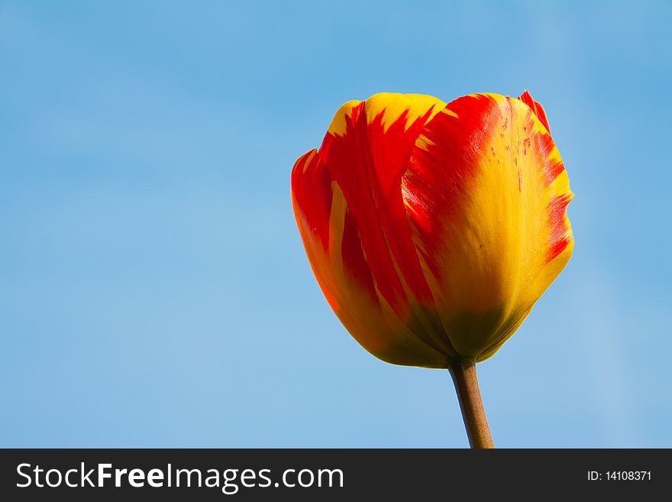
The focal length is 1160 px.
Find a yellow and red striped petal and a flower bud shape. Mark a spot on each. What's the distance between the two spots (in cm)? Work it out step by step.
Yellow and red striped petal: at (487, 215), depth ~ 25.4 cm
Flower bud shape: at (434, 221), depth ~ 25.4 cm
Gap across the image ~ 1.2 cm
Depth gap = 25.4 - 25.4 = 0.0 cm
Distance = sqrt(gap across the image**2 + depth gap**2) = sqrt(1.2**2 + 0.0**2) = 1.2 cm
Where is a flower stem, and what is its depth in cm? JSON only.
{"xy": [471, 403], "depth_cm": 24.6}
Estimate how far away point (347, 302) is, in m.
0.268
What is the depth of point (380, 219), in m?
0.261
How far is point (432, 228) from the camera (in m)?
0.254
